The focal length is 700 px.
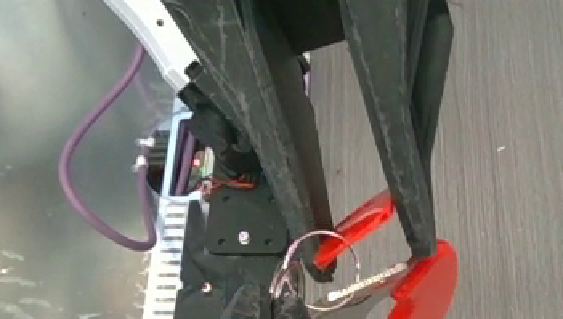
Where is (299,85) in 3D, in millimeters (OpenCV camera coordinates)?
(5, -21, 201)

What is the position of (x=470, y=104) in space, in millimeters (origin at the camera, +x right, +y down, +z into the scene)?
(168, -47, 620)

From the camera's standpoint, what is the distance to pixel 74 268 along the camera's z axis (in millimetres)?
598

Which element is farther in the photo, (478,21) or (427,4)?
(478,21)

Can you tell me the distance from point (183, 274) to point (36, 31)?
332mm

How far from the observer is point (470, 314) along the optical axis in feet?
1.733

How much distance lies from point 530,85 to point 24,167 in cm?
47.0

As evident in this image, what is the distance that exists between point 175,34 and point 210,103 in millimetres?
53

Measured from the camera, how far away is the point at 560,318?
0.516 meters

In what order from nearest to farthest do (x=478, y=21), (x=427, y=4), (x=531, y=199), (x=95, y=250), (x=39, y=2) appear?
1. (x=427, y=4)
2. (x=531, y=199)
3. (x=95, y=250)
4. (x=478, y=21)
5. (x=39, y=2)

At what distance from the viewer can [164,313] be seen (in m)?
0.565

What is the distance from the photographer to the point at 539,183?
1.880 ft

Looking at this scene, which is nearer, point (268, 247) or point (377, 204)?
point (377, 204)

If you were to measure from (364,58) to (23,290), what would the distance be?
1.688 feet

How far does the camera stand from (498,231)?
55.8 cm

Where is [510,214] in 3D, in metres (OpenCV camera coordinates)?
(0.188, 0.045, 0.564)

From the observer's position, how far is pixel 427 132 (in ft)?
0.631

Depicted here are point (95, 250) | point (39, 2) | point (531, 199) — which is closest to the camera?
point (531, 199)

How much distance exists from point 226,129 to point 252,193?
0.101 metres

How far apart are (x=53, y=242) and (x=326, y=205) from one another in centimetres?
48.1

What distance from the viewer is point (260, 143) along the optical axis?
0.173 metres

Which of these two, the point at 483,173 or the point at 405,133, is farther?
the point at 483,173

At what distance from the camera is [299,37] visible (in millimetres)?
216
